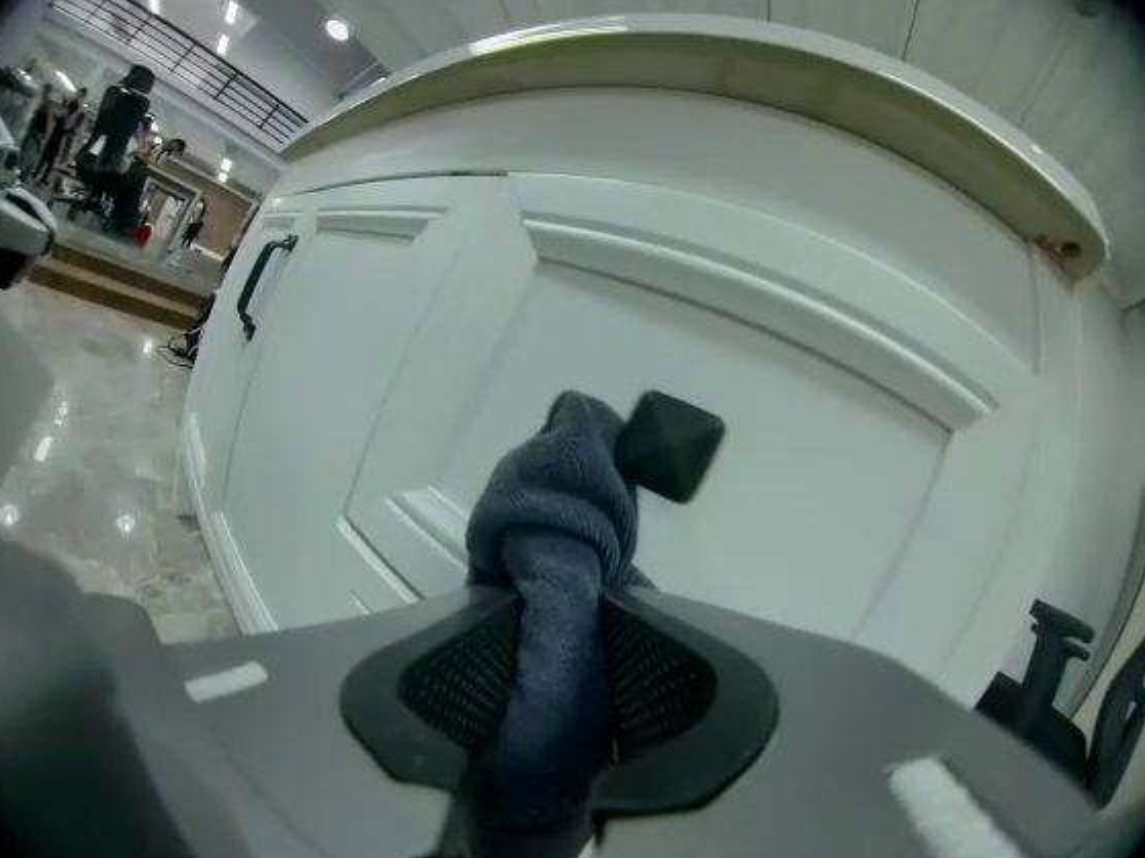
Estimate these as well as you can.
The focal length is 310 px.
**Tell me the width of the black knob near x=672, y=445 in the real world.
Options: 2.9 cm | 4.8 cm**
2.9 cm

